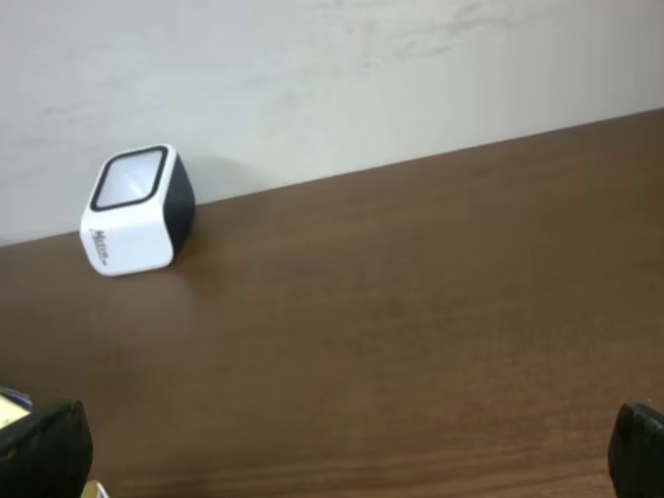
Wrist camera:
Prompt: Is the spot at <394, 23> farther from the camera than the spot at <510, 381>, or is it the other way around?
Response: That would be the spot at <394, 23>.

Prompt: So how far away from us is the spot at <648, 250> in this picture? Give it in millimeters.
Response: Looks like 375 mm.

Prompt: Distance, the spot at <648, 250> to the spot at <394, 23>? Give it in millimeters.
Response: ~326 mm

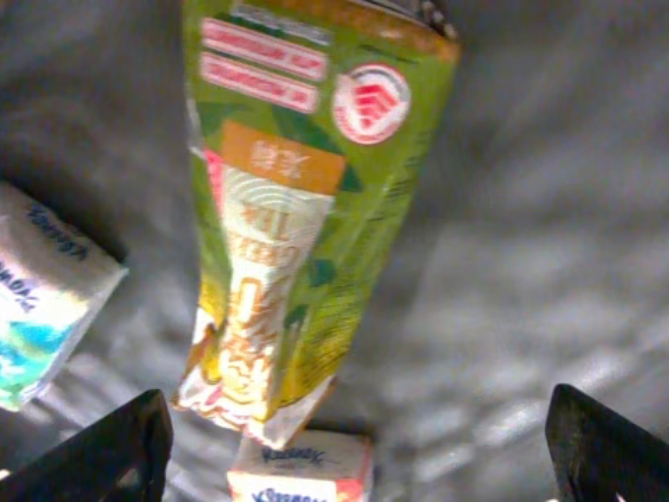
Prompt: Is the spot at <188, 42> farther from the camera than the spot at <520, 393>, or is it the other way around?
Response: That would be the spot at <520, 393>.

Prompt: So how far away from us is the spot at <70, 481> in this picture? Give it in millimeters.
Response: Looks like 66 mm.

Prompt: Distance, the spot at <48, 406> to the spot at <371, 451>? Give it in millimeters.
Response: ~150 mm

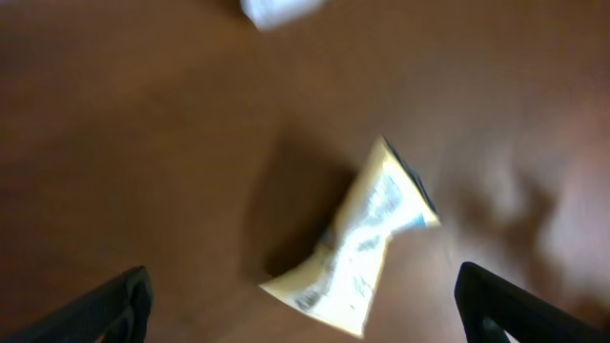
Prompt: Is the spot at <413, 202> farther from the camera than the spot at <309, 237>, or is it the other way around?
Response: That would be the spot at <309, 237>.

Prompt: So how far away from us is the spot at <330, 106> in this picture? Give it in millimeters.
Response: Looks like 358 mm.

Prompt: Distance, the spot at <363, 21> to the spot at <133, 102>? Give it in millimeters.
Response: ~271 mm

